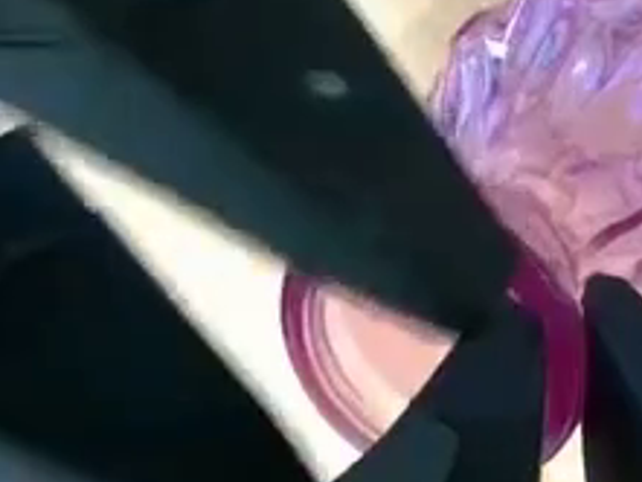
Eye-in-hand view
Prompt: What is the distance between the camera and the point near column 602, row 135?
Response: Judging by eye, the point near column 602, row 135 is 120 mm from the camera.

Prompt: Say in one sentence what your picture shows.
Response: Dark gripper parts partly cover a round item with a magenta rim, with a shiny, see-through purple-pink item beside it on a pale surface.

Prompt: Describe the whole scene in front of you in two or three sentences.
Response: Large black gripper parts fill much of the view and cross in front of a round item with a magenta rim and a pale pink inside. At the upper right is a glossy, translucent item in purple and pink with an uneven, faceted-looking surface. The background behind them is cream or off-white.

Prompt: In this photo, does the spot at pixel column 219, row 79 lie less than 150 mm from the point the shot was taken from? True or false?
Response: true

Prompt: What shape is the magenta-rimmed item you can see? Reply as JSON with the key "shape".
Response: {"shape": "round"}

